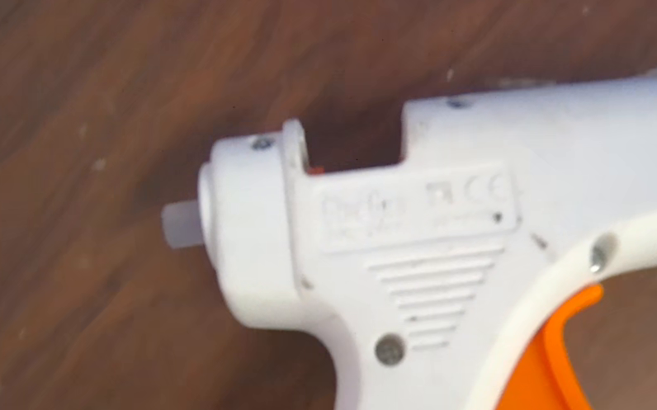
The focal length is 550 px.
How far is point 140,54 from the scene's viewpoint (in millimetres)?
121

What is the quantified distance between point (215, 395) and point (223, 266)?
0.031 metres

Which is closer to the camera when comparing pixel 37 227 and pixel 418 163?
pixel 418 163

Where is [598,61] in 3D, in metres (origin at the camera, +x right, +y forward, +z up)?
(0.056, 0.117, 0.027)

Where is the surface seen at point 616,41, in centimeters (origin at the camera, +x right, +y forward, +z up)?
(6.0, 11.8, 3.1)

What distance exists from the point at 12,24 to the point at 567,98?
107 mm

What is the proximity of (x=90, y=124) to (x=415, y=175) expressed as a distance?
68 millimetres

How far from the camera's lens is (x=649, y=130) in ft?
0.294

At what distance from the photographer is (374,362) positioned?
78mm

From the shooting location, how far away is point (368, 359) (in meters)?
0.079

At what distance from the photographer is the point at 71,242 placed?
4.44 inches

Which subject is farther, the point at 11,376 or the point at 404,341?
the point at 11,376

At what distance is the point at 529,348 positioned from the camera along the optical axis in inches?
3.51

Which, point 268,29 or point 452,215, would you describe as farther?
point 268,29

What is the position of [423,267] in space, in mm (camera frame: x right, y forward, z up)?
(15, 83, -9)

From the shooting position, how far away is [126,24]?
0.403 feet

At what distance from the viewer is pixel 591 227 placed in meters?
0.084

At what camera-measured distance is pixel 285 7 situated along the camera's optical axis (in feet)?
0.402

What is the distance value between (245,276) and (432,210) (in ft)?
0.101

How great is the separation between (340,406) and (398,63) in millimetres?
68
